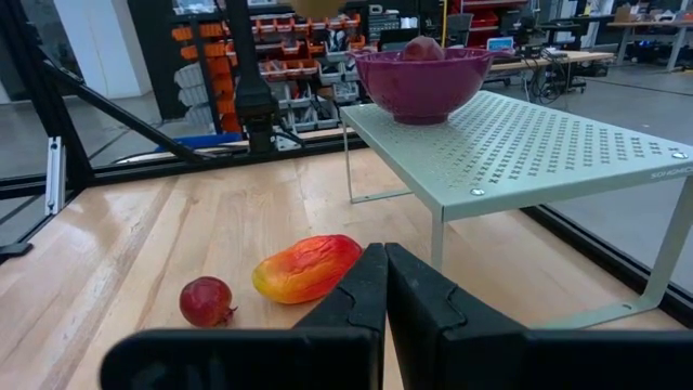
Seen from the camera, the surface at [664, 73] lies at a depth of 513.9 cm.
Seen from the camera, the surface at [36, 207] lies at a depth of 65.5 cm.
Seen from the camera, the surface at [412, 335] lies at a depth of 7.3 cm.
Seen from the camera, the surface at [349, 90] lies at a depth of 240.0 cm.
